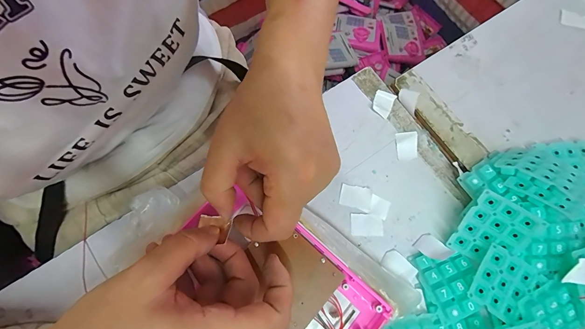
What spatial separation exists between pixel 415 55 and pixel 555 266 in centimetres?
85.6

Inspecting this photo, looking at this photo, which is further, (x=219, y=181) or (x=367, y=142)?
(x=367, y=142)

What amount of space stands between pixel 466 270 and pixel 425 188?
0.079 meters

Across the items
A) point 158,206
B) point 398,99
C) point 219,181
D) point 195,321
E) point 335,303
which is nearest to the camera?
point 195,321

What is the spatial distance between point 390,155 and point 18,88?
284 mm

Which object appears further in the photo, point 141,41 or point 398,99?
point 398,99

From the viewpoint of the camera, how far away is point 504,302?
240mm

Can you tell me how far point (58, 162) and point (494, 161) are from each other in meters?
0.356

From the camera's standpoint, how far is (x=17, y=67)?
14.7 centimetres

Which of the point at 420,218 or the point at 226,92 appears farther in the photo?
the point at 226,92

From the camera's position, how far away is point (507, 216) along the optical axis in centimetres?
24.5

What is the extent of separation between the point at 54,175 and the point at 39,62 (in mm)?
104

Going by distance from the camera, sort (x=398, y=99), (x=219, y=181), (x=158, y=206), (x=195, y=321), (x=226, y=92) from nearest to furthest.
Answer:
(x=195, y=321)
(x=219, y=181)
(x=158, y=206)
(x=398, y=99)
(x=226, y=92)

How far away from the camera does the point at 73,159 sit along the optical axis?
8.76 inches

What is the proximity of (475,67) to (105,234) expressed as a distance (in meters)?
0.413

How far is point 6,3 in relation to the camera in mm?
130

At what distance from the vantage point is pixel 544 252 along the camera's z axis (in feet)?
0.803

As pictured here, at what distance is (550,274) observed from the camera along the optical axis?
0.247 metres

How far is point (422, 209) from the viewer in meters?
0.285

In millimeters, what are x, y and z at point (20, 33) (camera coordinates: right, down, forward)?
(-128, -62, 140)

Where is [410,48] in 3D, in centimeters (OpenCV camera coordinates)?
(38.3, -37.7, 96.3)

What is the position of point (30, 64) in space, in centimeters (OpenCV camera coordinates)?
(-13.2, -5.1, 15.0)

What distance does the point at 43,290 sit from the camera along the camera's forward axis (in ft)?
0.862
